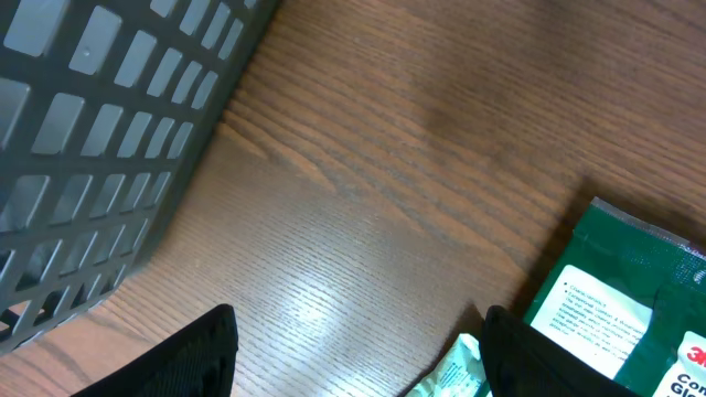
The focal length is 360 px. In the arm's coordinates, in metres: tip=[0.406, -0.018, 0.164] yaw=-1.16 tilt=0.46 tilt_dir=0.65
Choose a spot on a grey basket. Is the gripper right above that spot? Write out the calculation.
Grey basket: pixel (121, 67)
Spot straight below the gripper: (381, 242)
Error right in the picture: about -0.109 m
Error up in the picture: about 0.089 m
Picture right, in the arm's axes = (cos(yaw), sin(yaw)) = (cos(-1.16), sin(-1.16)) = (0.399, -0.917)
Picture up, in the arm's axes = (-sin(yaw), cos(yaw)) = (0.917, 0.399)
Move = error right * picture right + error up * picture up = -0.109 * (0.399, -0.917) + 0.089 * (0.917, 0.399) = (0.038, 0.135) m
Goal = tip + move = (0.406, -0.018) + (0.038, 0.135) = (0.444, 0.117) m
Distance to move = sqrt(0.038^2 + 0.135^2) = 0.140 m
Lined up (within 0.02 m)? 0.140 >= 0.02, so no
